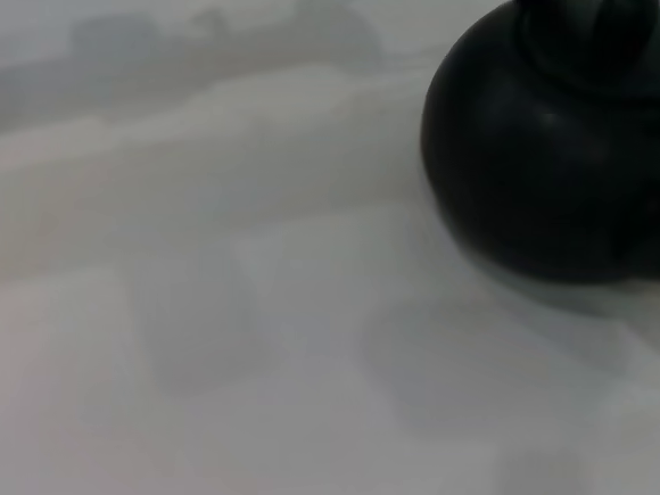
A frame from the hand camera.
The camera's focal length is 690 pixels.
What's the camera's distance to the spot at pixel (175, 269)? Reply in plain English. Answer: In camera coordinates, the spot at pixel (175, 269) has a depth of 30.0 centimeters.
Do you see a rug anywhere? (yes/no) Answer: No.
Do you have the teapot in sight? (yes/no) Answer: Yes.
